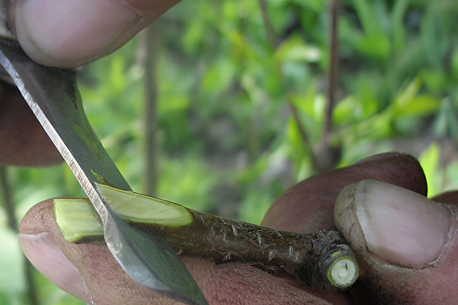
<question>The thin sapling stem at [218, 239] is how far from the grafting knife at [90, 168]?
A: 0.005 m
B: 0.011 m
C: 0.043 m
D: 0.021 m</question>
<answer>D: 0.021 m</answer>
